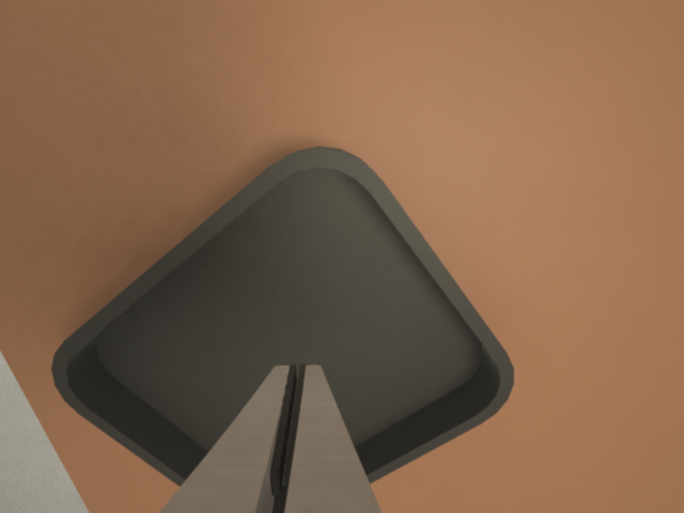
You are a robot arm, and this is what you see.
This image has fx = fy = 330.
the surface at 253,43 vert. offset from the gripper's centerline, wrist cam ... Up by 10cm
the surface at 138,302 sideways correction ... Left by 9cm
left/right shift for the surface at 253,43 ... Left by 2cm
